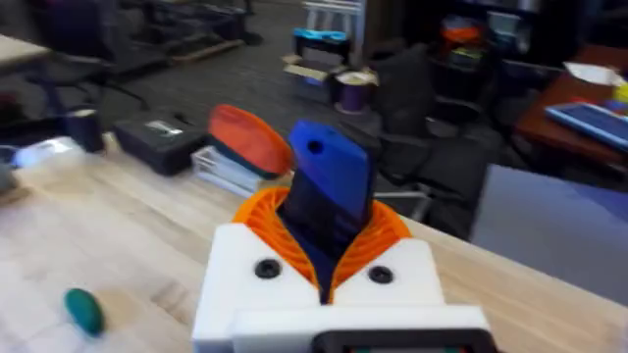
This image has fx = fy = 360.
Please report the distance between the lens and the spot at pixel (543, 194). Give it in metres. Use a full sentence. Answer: The range from the camera to the spot at pixel (543, 194) is 1.418 metres.
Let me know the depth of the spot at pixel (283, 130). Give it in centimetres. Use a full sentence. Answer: The camera sees the spot at pixel (283, 130) at a depth of 282.2 centimetres.
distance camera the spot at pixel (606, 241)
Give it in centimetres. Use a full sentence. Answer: From the lens, the spot at pixel (606, 241) is about 126.4 centimetres away.
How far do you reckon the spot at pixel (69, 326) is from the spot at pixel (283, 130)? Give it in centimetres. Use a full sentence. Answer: The distance from the spot at pixel (69, 326) to the spot at pixel (283, 130) is 237.8 centimetres.
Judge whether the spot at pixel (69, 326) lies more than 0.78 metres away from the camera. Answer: nope
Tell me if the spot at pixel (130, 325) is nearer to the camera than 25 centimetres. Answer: nope
